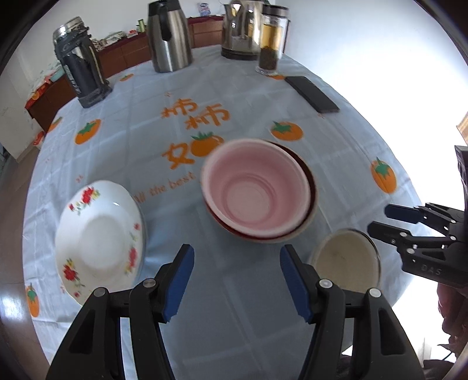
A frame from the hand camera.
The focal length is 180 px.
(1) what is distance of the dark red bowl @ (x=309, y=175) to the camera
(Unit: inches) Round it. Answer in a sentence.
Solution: The distance from the camera to the dark red bowl @ (x=309, y=175) is 8 inches.
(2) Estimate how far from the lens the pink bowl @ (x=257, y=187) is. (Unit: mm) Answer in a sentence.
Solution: The pink bowl @ (x=257, y=187) lies at roughly 236 millimetres from the camera.
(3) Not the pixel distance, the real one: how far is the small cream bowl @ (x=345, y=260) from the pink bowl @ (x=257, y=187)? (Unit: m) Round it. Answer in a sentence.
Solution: The real-world distance between the small cream bowl @ (x=345, y=260) and the pink bowl @ (x=257, y=187) is approximately 0.16 metres.
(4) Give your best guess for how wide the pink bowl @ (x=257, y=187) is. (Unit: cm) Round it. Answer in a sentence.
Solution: For the pink bowl @ (x=257, y=187), the width is 13 centimetres.
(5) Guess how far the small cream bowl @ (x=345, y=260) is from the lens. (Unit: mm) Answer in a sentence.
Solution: The distance between the lens and the small cream bowl @ (x=345, y=260) is 206 millimetres.
